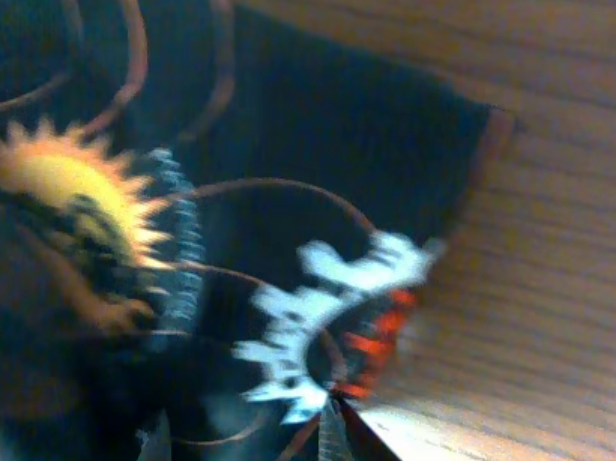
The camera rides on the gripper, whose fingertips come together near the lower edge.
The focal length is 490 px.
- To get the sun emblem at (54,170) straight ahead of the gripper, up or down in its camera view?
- Should be up.
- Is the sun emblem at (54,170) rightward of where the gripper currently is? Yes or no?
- no
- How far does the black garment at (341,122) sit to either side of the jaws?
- 1.7 cm to the right, approximately.
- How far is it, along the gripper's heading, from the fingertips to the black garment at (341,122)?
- 1.1 cm.
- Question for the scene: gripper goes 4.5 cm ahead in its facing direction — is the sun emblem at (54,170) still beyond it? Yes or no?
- no
